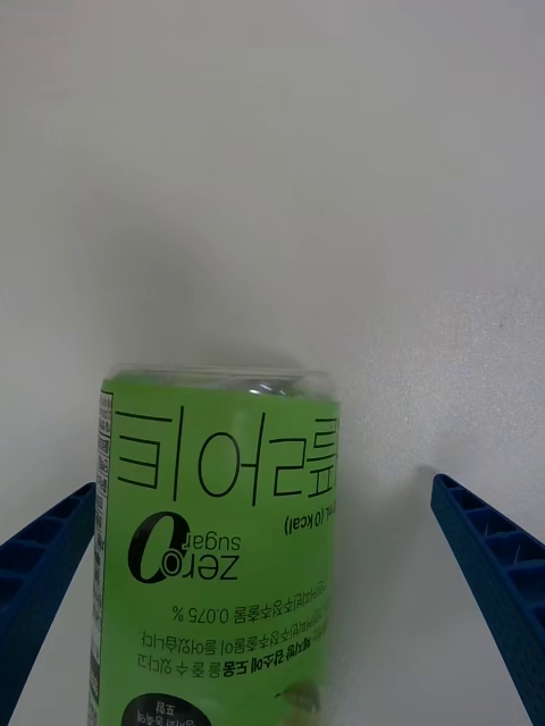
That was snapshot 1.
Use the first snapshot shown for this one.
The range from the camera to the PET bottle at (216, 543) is 0.093 meters.
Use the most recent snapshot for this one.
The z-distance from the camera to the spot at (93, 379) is 0.163 meters.
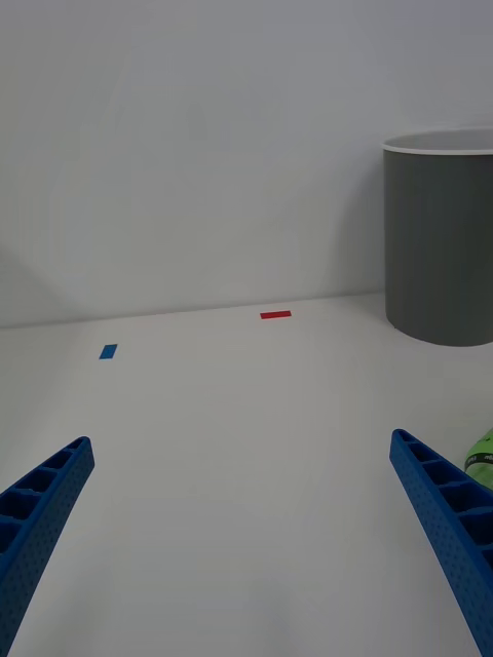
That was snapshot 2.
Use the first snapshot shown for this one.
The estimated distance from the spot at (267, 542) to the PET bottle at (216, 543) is 0.011 meters.
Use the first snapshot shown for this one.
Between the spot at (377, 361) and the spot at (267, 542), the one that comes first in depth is the spot at (267, 542).
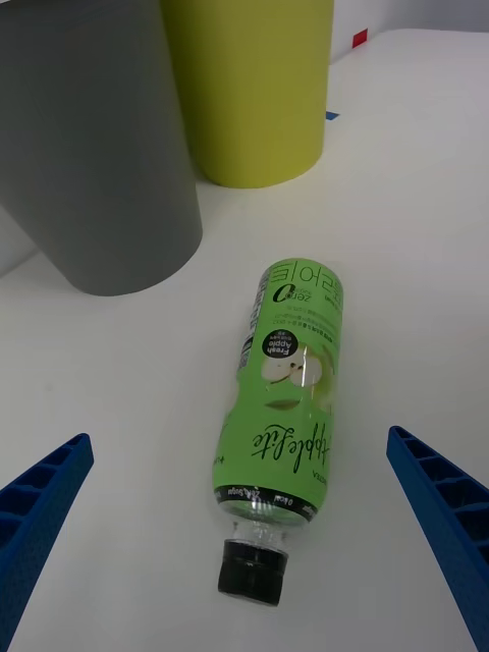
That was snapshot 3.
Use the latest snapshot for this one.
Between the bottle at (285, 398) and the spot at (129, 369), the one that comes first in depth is the bottle at (285, 398).
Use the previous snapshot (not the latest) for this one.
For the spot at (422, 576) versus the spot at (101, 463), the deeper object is the spot at (101, 463).
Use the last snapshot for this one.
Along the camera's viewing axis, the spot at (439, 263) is 0.335 meters out.
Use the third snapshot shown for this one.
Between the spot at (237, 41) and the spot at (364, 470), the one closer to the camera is the spot at (364, 470).
